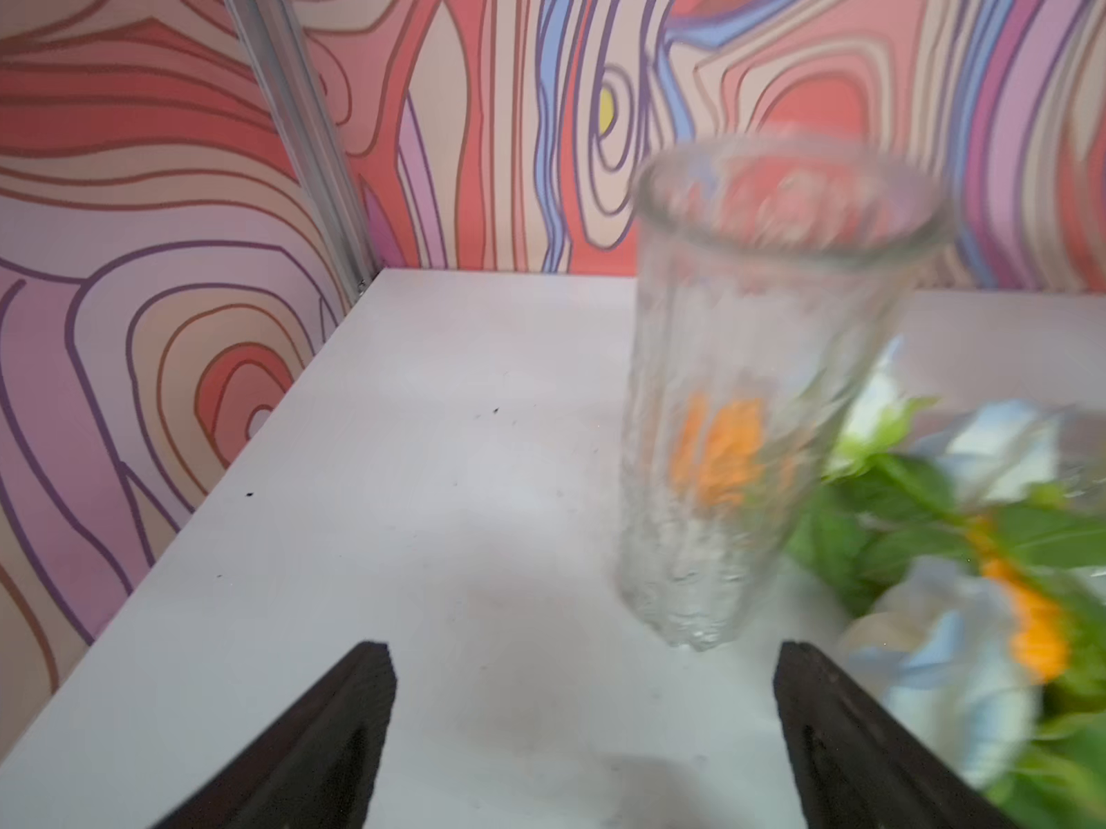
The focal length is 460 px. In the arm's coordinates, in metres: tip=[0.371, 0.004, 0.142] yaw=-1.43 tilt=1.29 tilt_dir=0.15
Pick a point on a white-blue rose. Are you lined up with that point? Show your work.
White-blue rose: pixel (925, 651)
Going straight down, the gripper lands at: (593, 804)
Error right in the picture ≈ 0.117 m
Error up in the picture ≈ 0.028 m
Picture right, in the arm's axes = (cos(yaw), sin(yaw)) = (cos(-1.43), sin(-1.43)) = (0.140, -0.990)
Picture up, in the arm's axes = (-sin(yaw), cos(yaw)) = (0.990, 0.140)
Move = error right × picture right + error up × picture up = 0.117 × (0.140, -0.990) + 0.028 × (0.990, 0.140) = (0.044, -0.112) m
Goal = tip + move = (0.371, 0.004) + (0.044, -0.112) = (0.415, -0.108) m
Distance to move = √(0.044² + (-0.112)²) = 0.120 m
Lined up (within 0.02 m)? 0.120 ≥ 0.02, so no
